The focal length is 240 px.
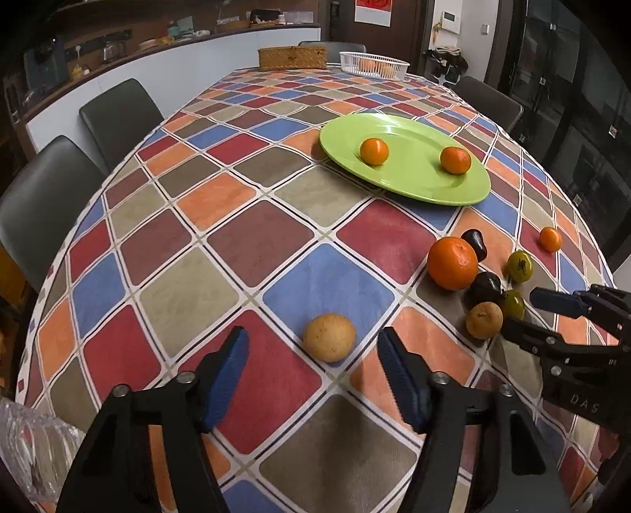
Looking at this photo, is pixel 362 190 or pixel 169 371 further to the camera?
pixel 362 190

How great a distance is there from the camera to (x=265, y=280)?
16.7 centimetres

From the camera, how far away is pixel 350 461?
0.102m

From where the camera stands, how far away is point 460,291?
6.41 inches

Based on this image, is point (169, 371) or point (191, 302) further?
point (191, 302)

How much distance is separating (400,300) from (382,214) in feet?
0.279

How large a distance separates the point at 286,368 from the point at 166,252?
14.1cm

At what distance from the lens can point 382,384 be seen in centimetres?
12.7

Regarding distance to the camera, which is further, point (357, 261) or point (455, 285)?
point (357, 261)

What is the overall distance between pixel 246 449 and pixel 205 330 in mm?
80

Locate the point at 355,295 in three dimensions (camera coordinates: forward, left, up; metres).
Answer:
(0.162, -0.029, -0.019)

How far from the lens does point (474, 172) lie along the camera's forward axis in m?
0.239

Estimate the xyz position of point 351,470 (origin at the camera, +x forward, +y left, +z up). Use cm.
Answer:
(9.8, -2.1, -11.1)

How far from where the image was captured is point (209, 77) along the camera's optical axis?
1343 millimetres

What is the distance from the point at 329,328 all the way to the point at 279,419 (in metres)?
0.060

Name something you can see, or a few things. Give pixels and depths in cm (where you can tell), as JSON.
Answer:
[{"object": "white basket", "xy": [372, 65], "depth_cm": 58.3}, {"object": "wicker box", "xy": [292, 58]}, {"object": "lone tan round fruit", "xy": [329, 337], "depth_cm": 12.2}]

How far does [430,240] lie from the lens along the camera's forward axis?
7.51 inches

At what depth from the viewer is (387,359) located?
99 millimetres
